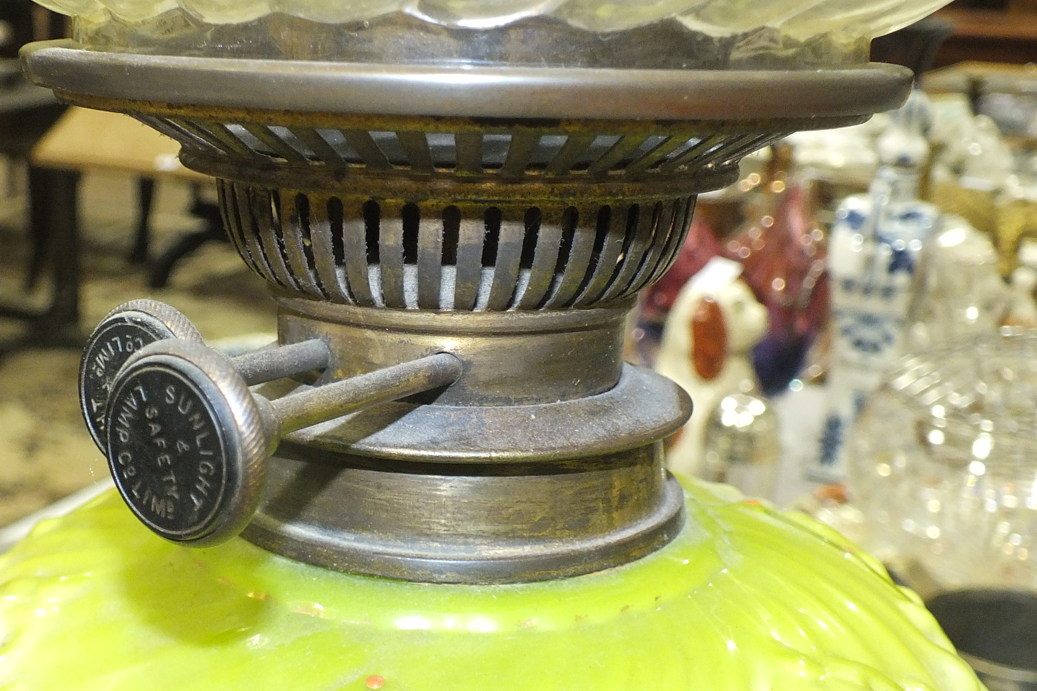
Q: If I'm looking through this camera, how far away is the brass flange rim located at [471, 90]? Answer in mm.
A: About 220 mm from the camera.
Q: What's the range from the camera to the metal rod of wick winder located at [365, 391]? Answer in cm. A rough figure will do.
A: 24 cm from the camera.
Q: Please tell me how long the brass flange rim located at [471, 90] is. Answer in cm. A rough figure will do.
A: I'd guess 12 cm.
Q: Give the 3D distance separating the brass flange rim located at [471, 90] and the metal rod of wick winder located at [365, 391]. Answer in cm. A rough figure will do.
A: It's about 5 cm.
